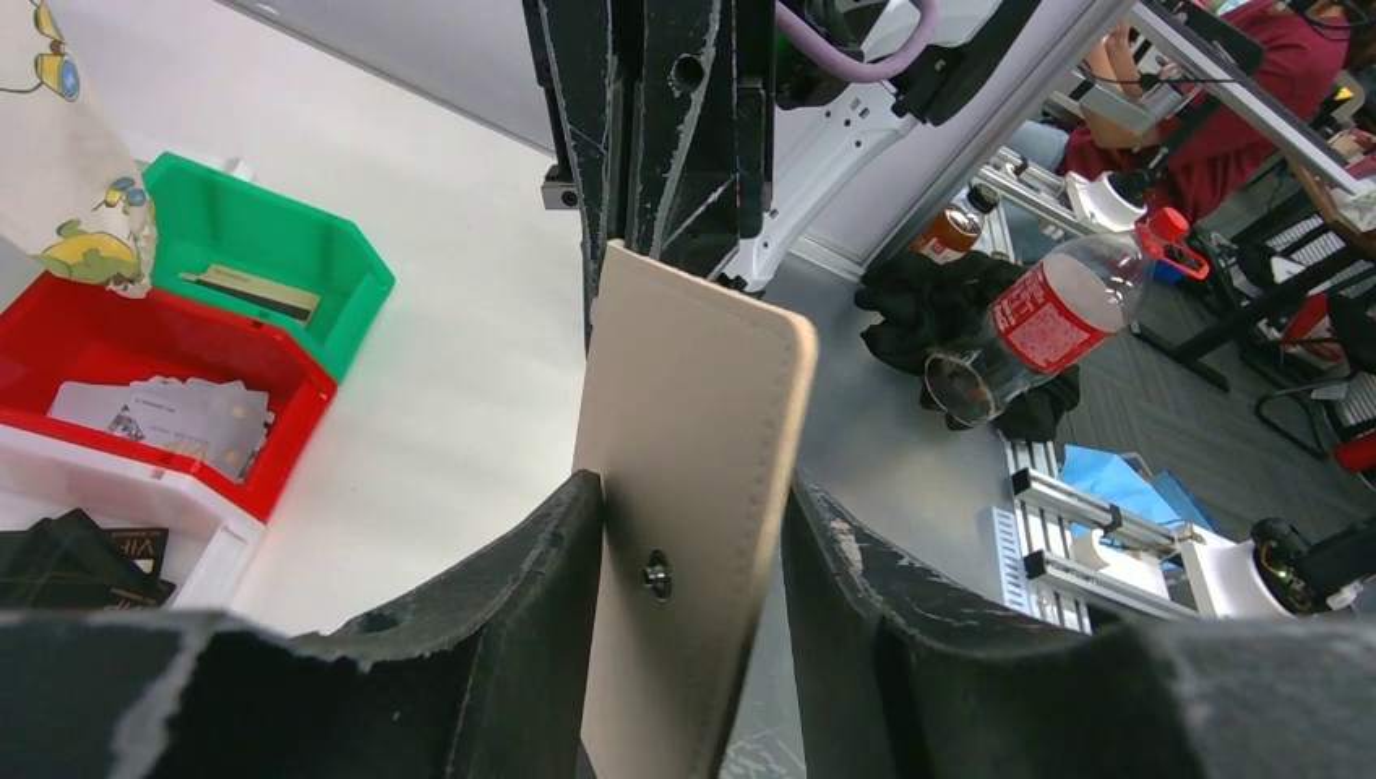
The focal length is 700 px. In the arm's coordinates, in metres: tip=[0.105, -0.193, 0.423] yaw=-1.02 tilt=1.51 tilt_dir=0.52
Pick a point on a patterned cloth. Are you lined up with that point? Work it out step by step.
Patterned cloth: at (73, 198)
Where the gripper would land if lowered vertically: (447, 758)
Offset right in the image ≈ -0.249 m
Offset up in the image ≈ 0.213 m
Image right, in the arm's axes = (cos(yaw), sin(yaw)) = (cos(-1.02), sin(-1.02)) = (0.523, -0.852)
Image up, in the arm's axes = (-sin(yaw), cos(yaw)) = (0.852, 0.523)
Move = offset right × image right + offset up × image up = -0.249 × (0.523, -0.852) + 0.213 × (0.852, 0.523) = (0.051, 0.324) m
New position = tip + move = (0.105, -0.193) + (0.051, 0.324) = (0.156, 0.131) m
Length of the move = √(0.051² + 0.324²) = 0.328 m
Lined up (within 0.02 m)? 0.328 ≥ 0.02, so no
